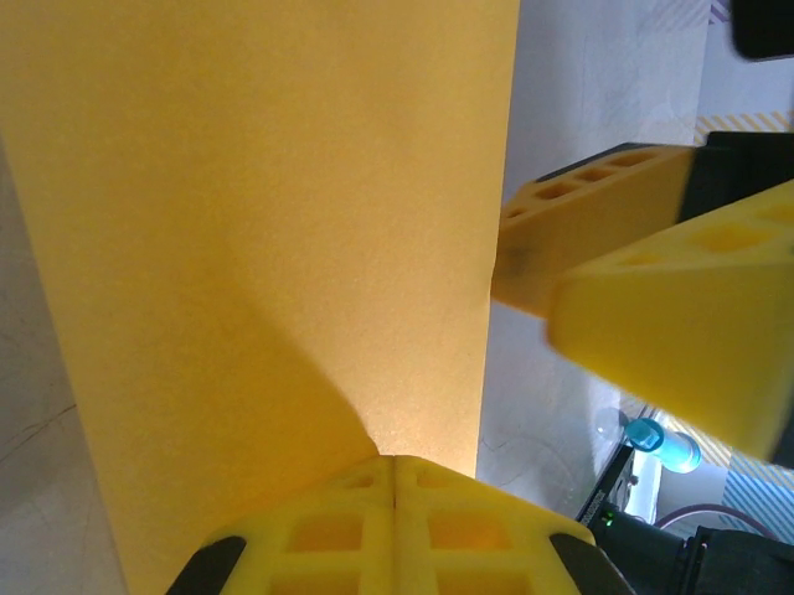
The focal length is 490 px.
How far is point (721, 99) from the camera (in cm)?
50.0
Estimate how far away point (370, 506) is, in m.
0.071
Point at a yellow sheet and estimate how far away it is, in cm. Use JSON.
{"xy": [261, 182], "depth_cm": 8.7}
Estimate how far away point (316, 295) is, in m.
0.095
